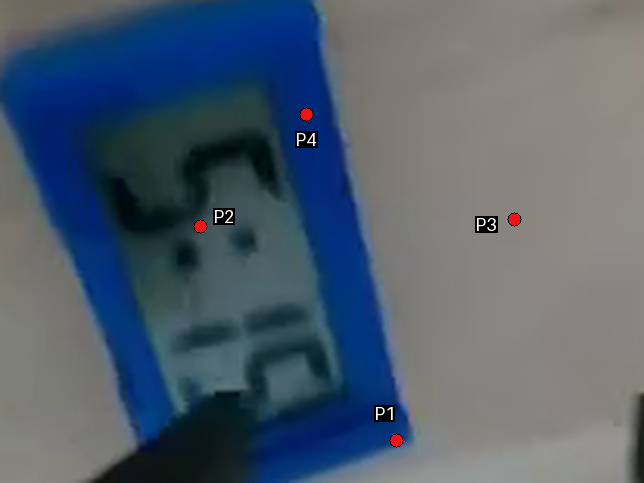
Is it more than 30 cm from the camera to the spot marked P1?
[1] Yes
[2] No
2
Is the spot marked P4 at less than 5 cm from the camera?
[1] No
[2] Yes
1
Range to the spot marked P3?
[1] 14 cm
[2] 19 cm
1
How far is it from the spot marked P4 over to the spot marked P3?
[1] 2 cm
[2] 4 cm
2
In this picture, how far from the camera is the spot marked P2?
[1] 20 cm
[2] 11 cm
2
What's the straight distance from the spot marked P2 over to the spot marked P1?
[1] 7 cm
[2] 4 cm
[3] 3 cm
2
